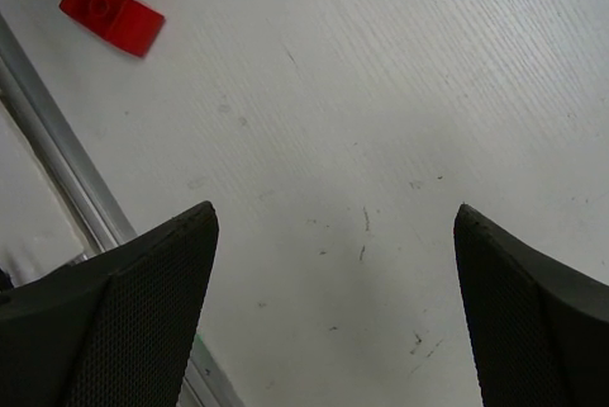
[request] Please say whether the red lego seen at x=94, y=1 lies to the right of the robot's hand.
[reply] No.
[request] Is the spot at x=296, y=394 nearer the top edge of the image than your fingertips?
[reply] No.
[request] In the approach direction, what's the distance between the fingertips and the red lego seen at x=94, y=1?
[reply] 18.9 centimetres.
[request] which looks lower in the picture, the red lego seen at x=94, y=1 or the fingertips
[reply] The fingertips.
